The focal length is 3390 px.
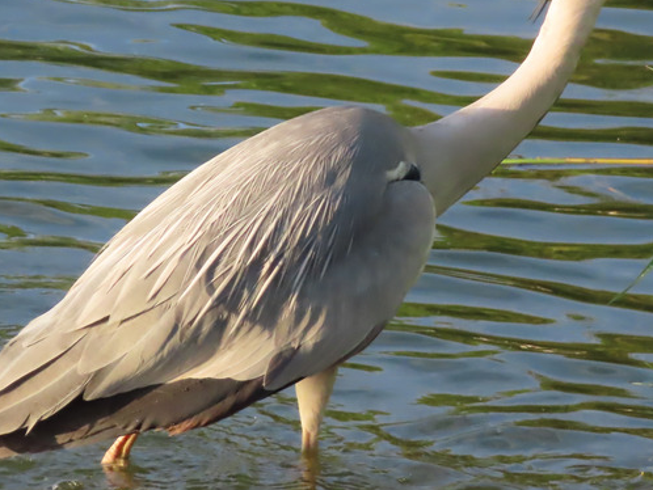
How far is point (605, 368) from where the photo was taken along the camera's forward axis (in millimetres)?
11142

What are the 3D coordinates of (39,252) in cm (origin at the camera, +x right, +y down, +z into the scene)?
(-104, 3, 1232)

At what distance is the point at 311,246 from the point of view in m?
9.83

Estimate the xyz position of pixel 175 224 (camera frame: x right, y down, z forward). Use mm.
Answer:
(-443, -60, 9944)

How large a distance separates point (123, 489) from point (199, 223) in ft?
2.64

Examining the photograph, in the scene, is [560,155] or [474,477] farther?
[560,155]

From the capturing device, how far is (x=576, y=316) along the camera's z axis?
38.7 ft

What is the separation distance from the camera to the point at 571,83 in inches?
604

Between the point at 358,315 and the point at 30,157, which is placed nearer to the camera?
the point at 358,315

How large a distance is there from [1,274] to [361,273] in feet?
8.41

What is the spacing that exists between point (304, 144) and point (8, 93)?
461cm

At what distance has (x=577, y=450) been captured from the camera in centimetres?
1028

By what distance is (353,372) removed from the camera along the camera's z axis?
37.5ft

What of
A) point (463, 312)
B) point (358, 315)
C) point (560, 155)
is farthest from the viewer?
point (560, 155)

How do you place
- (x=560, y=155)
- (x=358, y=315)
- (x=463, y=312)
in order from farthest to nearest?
(x=560, y=155)
(x=463, y=312)
(x=358, y=315)

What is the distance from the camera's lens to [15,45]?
15305 millimetres

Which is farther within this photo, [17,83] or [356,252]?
[17,83]

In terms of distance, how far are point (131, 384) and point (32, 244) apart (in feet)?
10.5

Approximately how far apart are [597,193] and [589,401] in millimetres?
2761

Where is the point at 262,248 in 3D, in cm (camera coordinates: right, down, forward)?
(-18, 1, 984)

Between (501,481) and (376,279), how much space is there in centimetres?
70

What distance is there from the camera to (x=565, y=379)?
11.1m

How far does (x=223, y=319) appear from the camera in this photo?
379 inches
